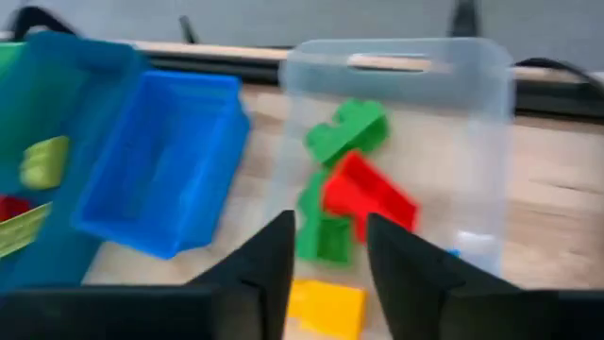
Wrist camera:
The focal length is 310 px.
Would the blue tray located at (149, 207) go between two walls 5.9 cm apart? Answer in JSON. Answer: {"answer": false}
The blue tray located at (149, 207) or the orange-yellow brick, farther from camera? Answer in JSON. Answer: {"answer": "blue tray"}
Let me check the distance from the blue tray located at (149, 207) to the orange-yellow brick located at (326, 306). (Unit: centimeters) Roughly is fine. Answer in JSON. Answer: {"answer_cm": 21}
